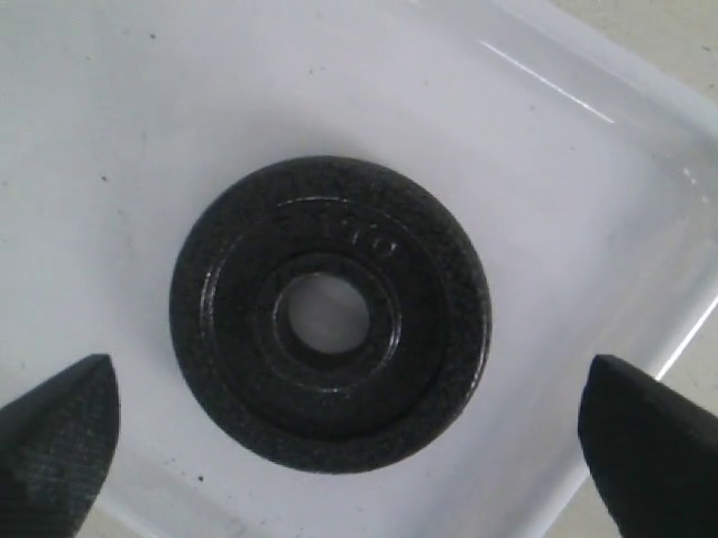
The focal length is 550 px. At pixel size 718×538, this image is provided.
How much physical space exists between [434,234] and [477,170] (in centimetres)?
2.8

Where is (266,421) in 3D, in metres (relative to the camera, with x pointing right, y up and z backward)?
(-0.027, -0.052, -0.164)

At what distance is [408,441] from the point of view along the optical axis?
16.0 centimetres

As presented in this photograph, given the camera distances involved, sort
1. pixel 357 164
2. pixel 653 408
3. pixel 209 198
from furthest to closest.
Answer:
pixel 209 198, pixel 357 164, pixel 653 408

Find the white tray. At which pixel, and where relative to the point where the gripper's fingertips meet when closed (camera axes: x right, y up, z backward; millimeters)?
(136, 124), offset (-69, 70, -55)

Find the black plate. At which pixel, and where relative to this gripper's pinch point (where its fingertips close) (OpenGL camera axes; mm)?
[328, 315], offset (-8, 10, -50)

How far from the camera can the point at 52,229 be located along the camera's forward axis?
0.18 m

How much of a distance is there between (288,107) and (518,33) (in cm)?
7.0

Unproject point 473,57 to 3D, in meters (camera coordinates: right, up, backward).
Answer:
(0.034, 0.054, -0.161)

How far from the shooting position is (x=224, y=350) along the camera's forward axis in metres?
0.16

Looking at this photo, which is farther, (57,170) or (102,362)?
(57,170)

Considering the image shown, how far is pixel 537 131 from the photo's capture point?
0.16 meters

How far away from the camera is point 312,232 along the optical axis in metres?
0.16

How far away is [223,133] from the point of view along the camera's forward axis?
0.17 meters

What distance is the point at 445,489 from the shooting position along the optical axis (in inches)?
6.95

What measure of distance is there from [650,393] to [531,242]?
7.2cm

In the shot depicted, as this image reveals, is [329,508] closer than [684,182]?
No

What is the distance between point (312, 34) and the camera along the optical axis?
0.17 m

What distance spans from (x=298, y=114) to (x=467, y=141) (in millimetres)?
51
